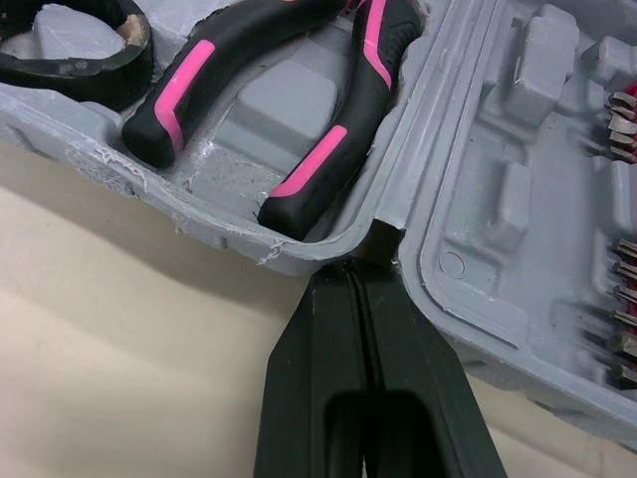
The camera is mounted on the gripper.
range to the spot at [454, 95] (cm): 11.8
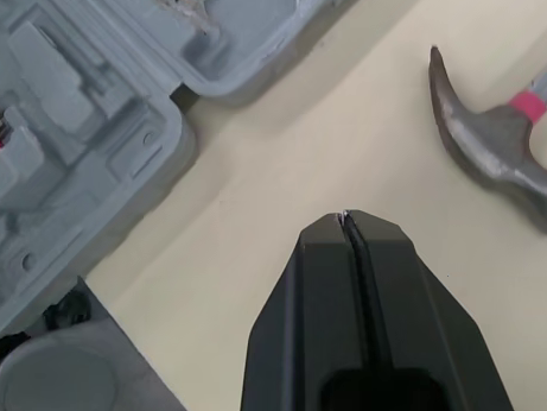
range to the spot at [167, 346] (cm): 18.0
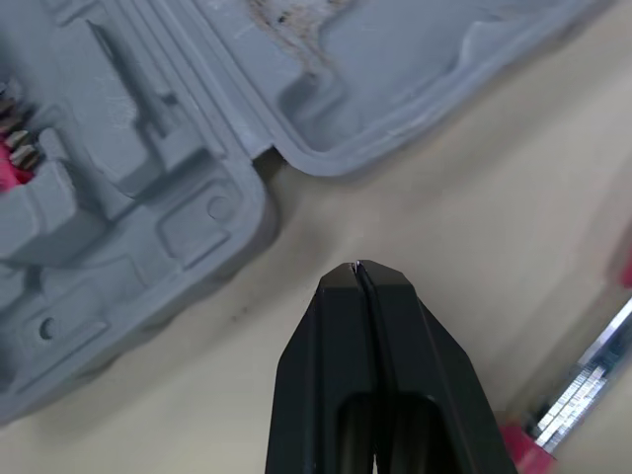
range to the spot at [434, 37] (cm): 11.8
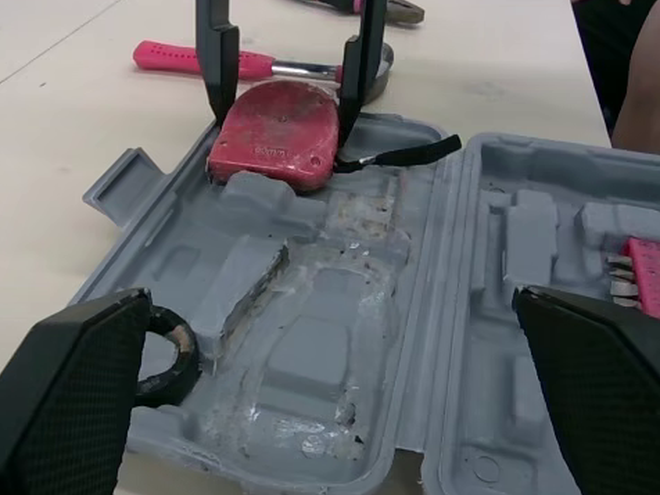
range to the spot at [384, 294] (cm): 21.0
